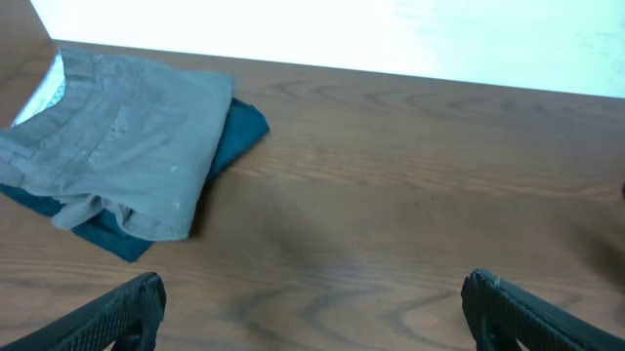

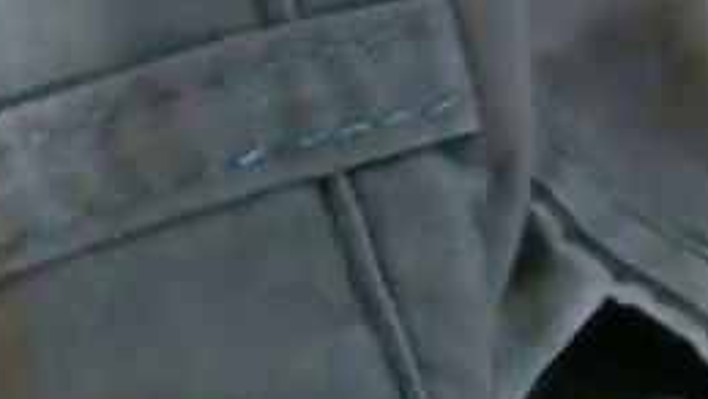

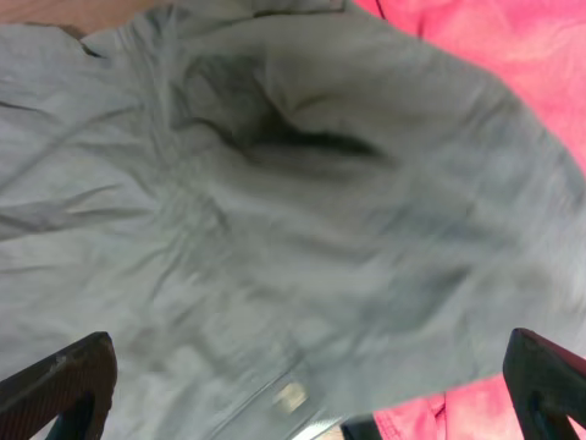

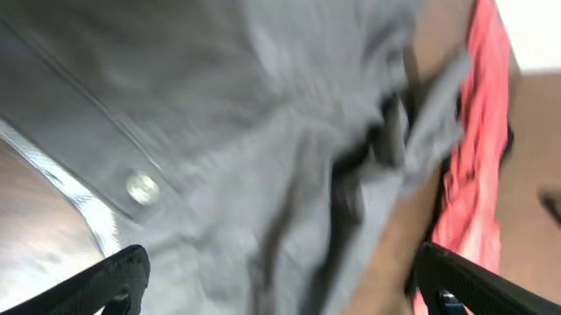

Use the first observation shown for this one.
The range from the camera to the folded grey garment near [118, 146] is 415 millimetres.
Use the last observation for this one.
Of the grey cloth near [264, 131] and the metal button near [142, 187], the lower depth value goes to the metal button.
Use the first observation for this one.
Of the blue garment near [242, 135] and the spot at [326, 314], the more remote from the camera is the blue garment near [242, 135].
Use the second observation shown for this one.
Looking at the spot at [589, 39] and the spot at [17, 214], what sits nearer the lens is the spot at [17, 214].
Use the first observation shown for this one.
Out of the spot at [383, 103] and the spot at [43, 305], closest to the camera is the spot at [43, 305].
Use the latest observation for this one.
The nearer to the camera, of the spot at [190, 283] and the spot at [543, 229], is the spot at [190, 283].
